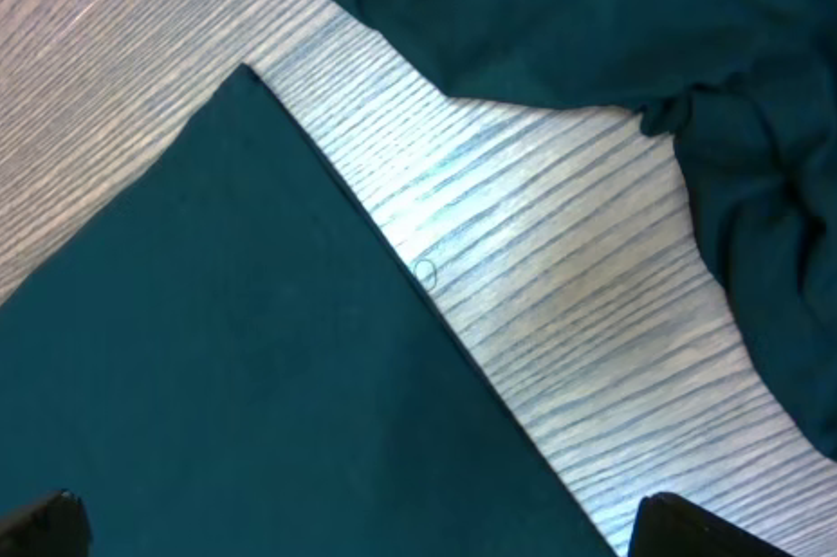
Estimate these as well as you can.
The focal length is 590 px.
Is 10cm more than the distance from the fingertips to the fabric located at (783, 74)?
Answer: No.
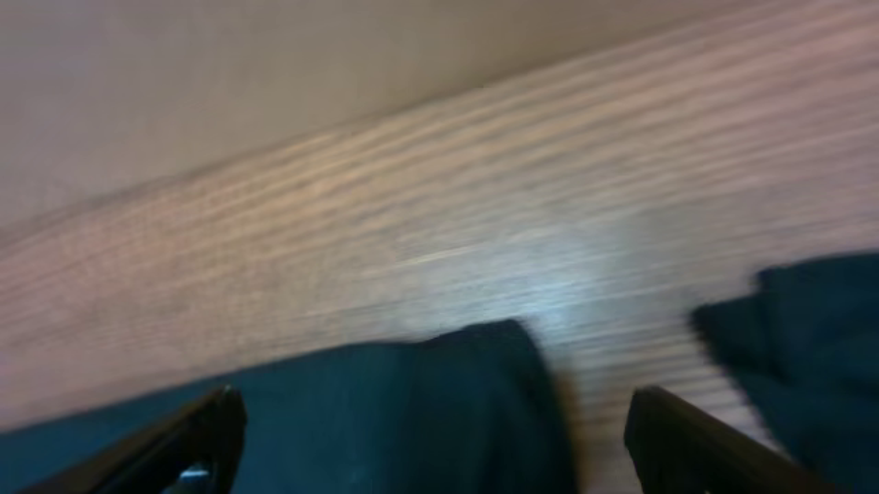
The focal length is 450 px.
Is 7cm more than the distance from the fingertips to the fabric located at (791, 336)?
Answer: No.
